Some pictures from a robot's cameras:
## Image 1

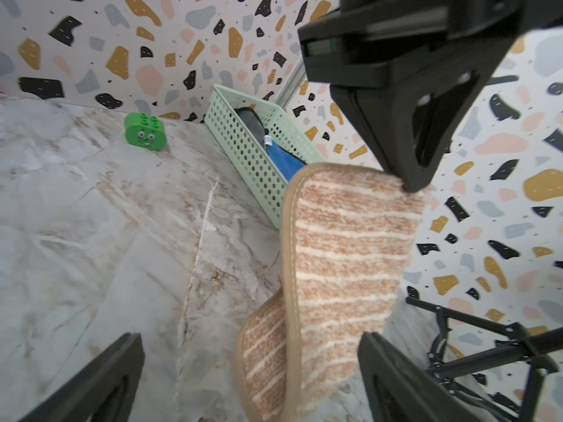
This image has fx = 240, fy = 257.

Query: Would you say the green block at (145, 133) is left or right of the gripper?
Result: left
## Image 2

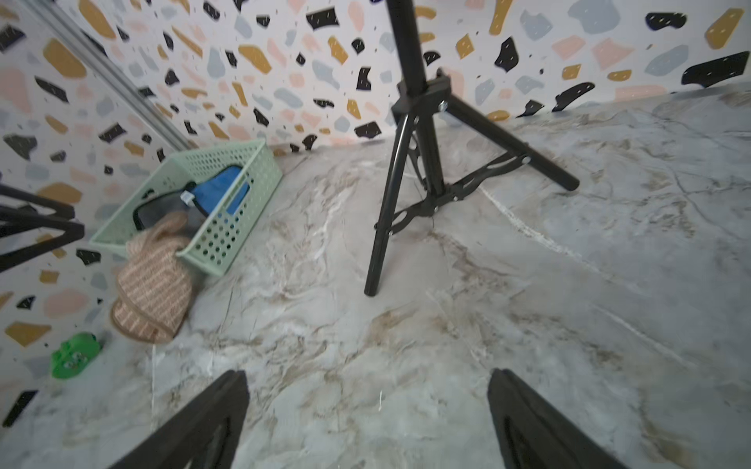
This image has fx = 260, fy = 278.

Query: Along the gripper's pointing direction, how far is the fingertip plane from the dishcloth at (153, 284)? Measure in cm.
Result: 25.4
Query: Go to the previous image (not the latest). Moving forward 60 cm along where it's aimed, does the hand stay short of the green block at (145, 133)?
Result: no
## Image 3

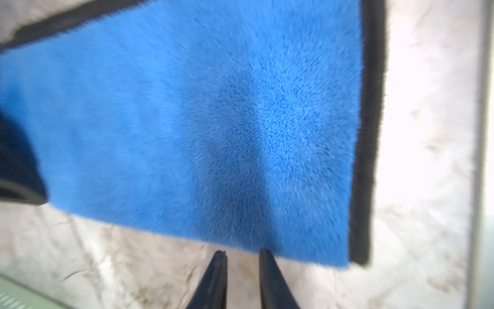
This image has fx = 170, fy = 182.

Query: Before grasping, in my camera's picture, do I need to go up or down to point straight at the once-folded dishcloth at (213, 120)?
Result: up
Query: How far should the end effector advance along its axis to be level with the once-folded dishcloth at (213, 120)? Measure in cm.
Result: 4.5
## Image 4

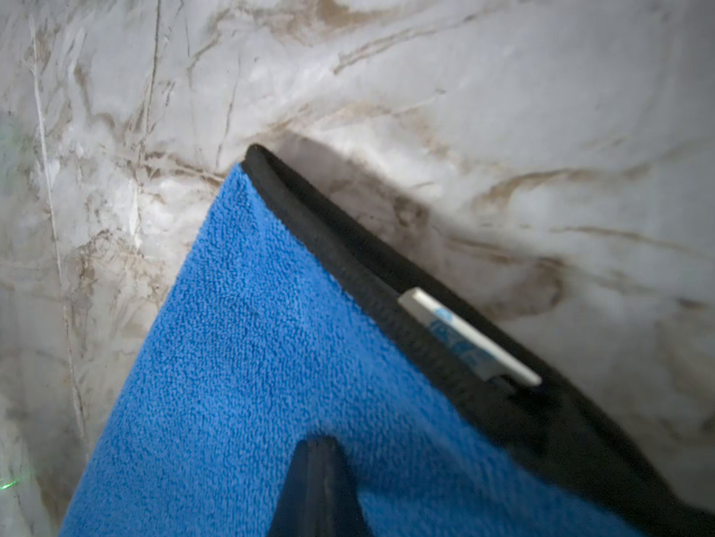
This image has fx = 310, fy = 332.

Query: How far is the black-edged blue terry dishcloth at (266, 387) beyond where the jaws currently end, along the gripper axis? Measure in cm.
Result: 1.5
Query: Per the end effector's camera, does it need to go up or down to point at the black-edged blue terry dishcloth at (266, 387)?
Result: up
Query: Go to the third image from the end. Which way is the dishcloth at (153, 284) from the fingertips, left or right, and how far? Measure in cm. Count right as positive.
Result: -32.8
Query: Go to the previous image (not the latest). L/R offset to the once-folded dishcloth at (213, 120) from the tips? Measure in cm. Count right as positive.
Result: -1.9
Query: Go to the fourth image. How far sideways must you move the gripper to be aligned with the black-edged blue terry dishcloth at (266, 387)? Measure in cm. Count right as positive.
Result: -1.8
